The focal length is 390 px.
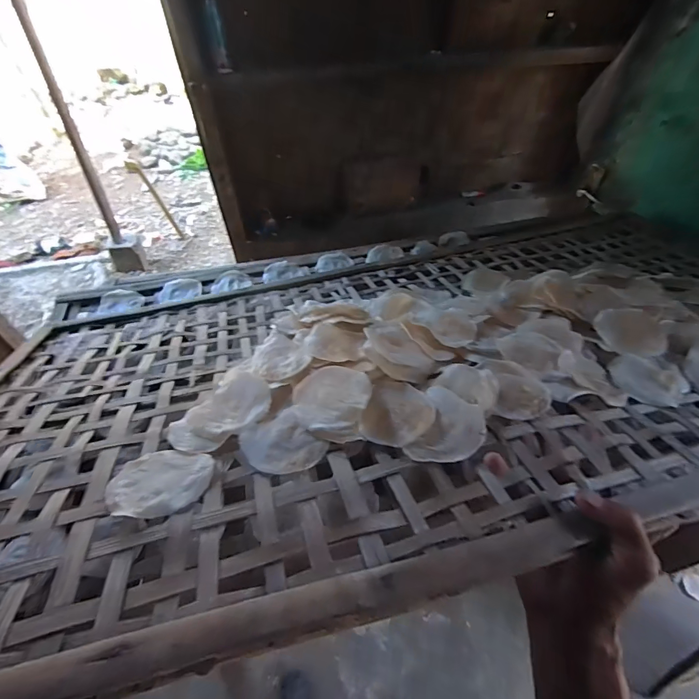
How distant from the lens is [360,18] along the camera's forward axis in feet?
2.958

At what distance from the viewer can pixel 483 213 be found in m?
1.167

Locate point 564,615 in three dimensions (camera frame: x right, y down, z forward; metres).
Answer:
(0.158, 0.195, 0.286)

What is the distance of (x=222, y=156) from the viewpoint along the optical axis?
3.105 feet

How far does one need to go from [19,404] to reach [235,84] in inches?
31.78

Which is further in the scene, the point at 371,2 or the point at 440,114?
the point at 440,114

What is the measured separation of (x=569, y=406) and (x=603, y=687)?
0.214 metres

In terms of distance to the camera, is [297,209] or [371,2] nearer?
[371,2]

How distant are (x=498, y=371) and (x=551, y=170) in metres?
1.073

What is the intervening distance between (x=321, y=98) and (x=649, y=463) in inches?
41.25

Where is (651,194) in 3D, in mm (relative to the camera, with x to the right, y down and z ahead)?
(657, -337, 851)

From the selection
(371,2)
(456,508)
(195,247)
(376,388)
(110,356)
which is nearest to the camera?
(456,508)

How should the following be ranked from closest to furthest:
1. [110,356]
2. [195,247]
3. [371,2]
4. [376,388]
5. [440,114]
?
[376,388], [110,356], [371,2], [440,114], [195,247]

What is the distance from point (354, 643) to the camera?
114.2 cm

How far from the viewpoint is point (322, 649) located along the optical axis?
112.2 centimetres

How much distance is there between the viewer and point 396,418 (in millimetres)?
356

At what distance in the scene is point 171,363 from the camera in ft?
1.670

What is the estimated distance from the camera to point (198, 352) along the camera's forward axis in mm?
533

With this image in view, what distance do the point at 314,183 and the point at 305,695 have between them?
1389mm

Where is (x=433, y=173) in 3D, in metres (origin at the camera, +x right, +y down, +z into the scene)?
(0.250, -0.523, 1.161)

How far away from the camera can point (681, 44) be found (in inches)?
27.72

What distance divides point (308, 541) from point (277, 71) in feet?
3.376

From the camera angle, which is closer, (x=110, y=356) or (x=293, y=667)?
(x=110, y=356)
